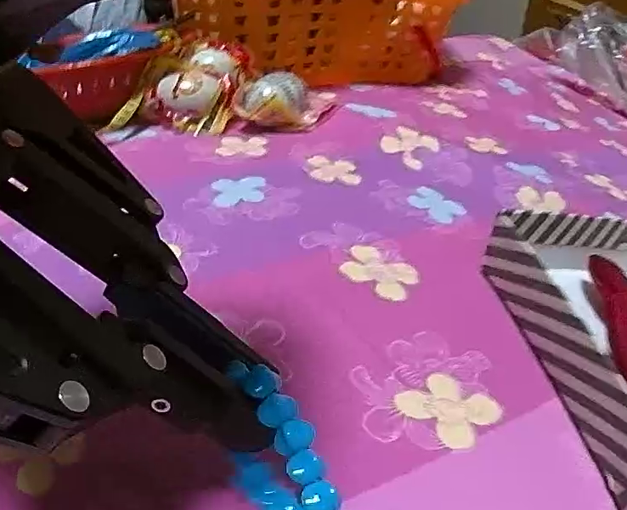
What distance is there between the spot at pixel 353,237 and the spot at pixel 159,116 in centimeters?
roughly 21.9 cm
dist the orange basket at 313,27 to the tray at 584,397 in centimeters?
roughly 42.1 cm
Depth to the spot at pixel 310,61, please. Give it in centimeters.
roughly 51.1 cm
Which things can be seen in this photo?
A black gripper, a string of blue beads, a flowered pink and purple cloth, an orange basket, a red basket, some wrapped round items, clear plastic, and a striped-edged box with something red in it.
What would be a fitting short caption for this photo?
Robot gripper holding blue beads
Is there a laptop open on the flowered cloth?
No, there is no laptop in view.
